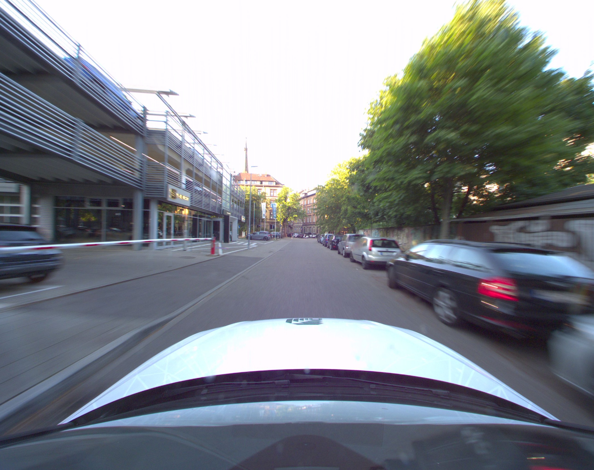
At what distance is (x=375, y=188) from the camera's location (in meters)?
14.0

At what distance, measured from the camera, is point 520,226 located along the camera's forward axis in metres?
7.12

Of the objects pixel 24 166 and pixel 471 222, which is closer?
pixel 471 222

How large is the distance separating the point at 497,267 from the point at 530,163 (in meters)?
8.33

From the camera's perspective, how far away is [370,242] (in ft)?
32.1

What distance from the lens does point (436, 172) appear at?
24.6 feet

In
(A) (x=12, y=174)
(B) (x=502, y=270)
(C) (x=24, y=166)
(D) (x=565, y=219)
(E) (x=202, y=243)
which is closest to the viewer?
(B) (x=502, y=270)

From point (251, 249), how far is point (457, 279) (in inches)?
697

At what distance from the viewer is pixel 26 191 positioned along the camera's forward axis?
13.3 metres

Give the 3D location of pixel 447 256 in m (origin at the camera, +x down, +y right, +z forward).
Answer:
(0.43, 2.74, 4.16)

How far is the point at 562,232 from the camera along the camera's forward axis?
597 cm

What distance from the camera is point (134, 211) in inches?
520

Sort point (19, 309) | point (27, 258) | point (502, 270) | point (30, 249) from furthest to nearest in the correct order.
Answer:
1. point (27, 258)
2. point (30, 249)
3. point (19, 309)
4. point (502, 270)

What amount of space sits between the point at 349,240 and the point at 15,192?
19.9 metres

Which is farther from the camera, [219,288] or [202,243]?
[202,243]

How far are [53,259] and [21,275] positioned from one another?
623mm

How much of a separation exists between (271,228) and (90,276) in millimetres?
68129

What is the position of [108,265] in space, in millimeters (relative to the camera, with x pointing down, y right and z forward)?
(1225, -7512, 8654)

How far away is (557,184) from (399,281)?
12.0 meters

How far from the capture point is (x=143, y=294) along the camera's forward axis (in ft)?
16.8

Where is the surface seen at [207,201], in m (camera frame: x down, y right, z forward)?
(-3.07, -9.04, 21.33)

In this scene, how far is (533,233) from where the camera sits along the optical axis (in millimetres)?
6711
